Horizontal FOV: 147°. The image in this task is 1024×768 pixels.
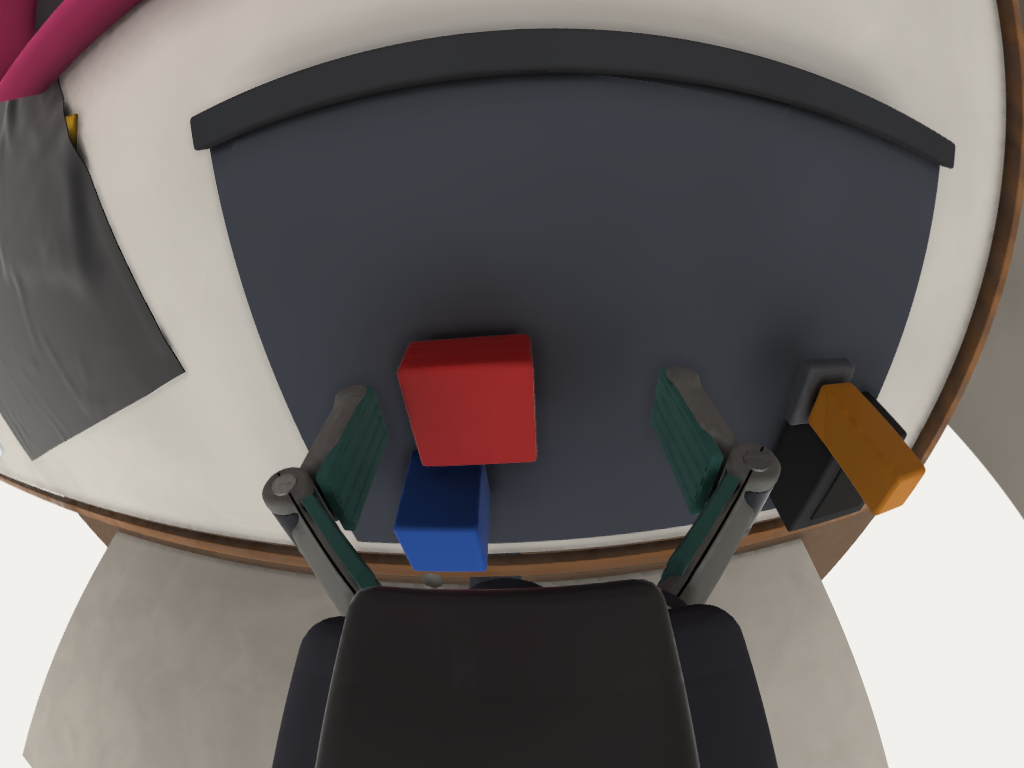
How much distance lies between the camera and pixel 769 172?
0.12 metres

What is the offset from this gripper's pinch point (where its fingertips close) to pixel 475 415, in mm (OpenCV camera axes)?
(-15, 4, 4)

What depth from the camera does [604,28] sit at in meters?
0.12

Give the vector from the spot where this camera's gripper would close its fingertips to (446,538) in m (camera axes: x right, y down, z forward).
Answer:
(-0.029, 0.057, 0.018)

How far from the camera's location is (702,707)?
0.04m

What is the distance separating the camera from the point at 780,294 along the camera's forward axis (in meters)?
0.15

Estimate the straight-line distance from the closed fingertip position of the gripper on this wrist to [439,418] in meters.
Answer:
0.03

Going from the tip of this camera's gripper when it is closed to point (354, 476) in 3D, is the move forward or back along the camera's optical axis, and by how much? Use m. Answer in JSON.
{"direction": "back", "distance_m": 0.025}

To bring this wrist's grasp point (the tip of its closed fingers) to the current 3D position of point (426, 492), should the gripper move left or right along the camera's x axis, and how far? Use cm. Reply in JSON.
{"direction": "left", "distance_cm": 3.9}

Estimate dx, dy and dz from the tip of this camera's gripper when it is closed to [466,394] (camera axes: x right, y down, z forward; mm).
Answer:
(-17, -3, -2)

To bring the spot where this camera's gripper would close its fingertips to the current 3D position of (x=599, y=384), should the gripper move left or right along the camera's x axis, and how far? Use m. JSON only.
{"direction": "right", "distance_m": 0.037}

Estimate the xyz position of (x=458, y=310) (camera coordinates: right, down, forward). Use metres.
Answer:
(-0.021, -0.029, 0.153)

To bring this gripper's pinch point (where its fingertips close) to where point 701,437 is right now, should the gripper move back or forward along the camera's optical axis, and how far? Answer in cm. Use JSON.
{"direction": "back", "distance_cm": 3.8}

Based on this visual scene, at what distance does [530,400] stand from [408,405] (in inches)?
1.69

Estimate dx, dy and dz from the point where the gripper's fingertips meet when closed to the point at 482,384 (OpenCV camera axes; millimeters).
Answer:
(-12, -7, -4)

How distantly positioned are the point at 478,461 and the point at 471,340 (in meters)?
0.05

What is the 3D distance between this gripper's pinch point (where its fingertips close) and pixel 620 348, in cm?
5.6

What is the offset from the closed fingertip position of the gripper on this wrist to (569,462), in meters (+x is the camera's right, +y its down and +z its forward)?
(0.028, 0.033, 0.063)

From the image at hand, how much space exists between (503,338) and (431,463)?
5.7cm

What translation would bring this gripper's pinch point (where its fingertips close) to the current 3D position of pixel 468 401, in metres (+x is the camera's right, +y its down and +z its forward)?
(-0.017, -0.001, 0.000)
